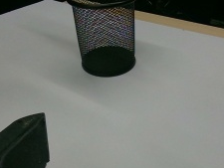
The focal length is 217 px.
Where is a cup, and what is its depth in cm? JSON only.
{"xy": [105, 32], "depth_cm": 26.5}
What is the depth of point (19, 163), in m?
0.07
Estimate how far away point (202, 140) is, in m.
0.22
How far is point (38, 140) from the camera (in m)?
0.08
